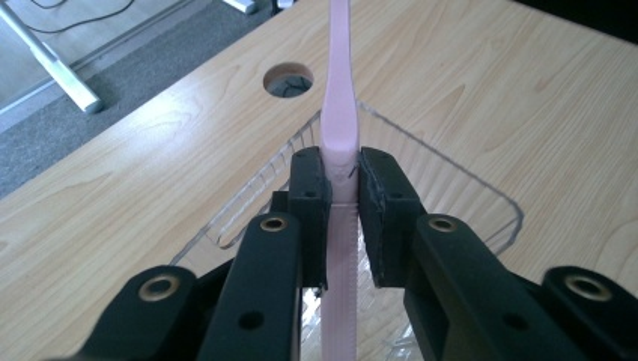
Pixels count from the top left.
[request] Okay, the point at column 534, row 163 versus the point at column 250, row 324: which one's closer to the camera? Reply in plain English.
[reply] Of the point at column 534, row 163 and the point at column 250, row 324, the shallower in depth is the point at column 250, row 324.
[request] closer to camera: the point at column 509, row 145 or the point at column 337, row 230? Reply in plain English.
[reply] Checking the point at column 509, row 145 against the point at column 337, row 230, the one with less depth is the point at column 337, row 230.
[request] how far the point at column 337, row 230 from the point at column 118, row 71
Use metres. Reply in plain English.
[reply] From the point at column 337, row 230 to the point at column 118, row 71 it is 1.462m.
[request] How far does the camera sit from the point at column 178, row 97? Use metres. Reply in plain English.
[reply] The camera is separated from the point at column 178, row 97 by 0.311m.
